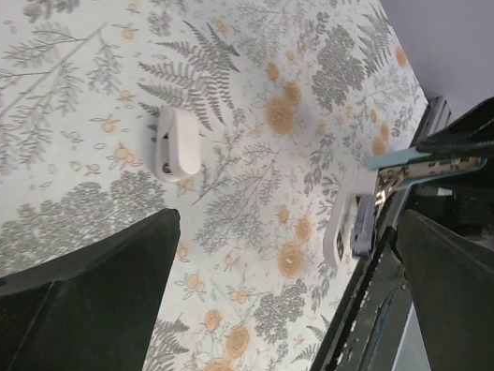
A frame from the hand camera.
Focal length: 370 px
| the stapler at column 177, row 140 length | 6.3 cm |
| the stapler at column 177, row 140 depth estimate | 30.6 cm |
